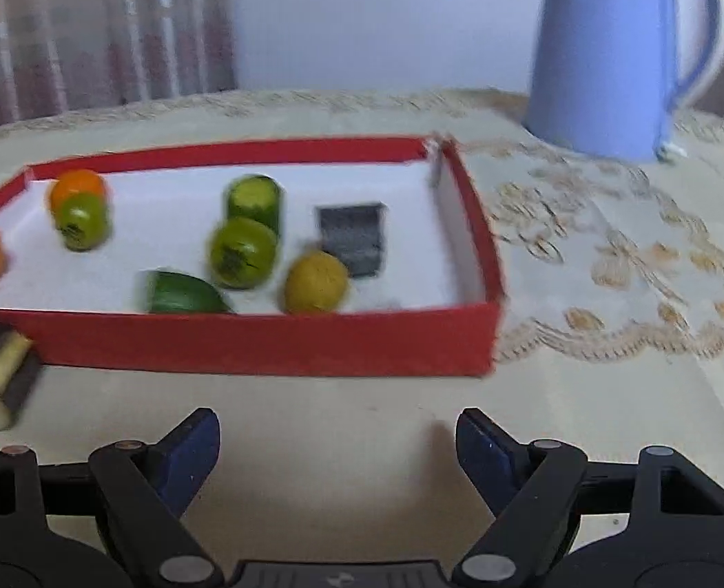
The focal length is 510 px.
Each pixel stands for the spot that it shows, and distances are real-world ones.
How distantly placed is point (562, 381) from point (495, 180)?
0.209 meters

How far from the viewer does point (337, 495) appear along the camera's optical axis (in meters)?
0.154

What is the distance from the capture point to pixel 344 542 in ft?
0.457

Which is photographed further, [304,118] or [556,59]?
[304,118]

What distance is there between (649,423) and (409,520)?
10.1 cm

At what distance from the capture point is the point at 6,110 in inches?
32.86

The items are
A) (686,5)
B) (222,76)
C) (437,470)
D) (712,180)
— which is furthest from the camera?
(222,76)

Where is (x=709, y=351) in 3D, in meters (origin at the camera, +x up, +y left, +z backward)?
(-0.027, -0.166, -0.206)

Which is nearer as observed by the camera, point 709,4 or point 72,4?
point 709,4

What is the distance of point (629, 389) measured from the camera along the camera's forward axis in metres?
0.189

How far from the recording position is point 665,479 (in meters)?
0.079

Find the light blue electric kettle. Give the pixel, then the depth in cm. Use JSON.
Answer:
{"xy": [606, 43], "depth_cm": 38.5}

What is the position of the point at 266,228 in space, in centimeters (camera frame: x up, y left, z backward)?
(3.1, 4.5, -23.9)

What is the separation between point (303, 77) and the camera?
1.212 m

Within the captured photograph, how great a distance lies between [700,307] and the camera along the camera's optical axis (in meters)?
0.234

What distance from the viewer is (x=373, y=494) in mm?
155

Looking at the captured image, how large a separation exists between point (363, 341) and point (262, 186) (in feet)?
0.393

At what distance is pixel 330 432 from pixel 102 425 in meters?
0.087
